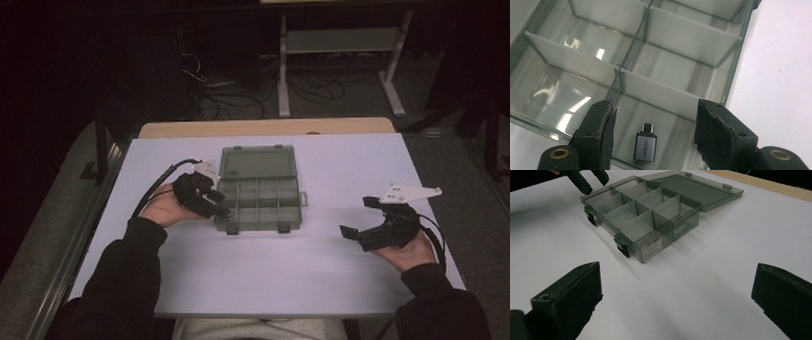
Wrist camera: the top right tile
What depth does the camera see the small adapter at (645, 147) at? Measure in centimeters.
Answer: 14.9 cm.
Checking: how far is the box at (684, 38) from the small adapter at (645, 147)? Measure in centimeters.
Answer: 8.3 cm.
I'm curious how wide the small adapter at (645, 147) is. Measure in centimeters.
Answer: 1.4 cm.
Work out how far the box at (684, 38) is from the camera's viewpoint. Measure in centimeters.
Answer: 15.6 cm.
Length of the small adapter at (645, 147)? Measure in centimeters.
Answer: 2.7 cm.
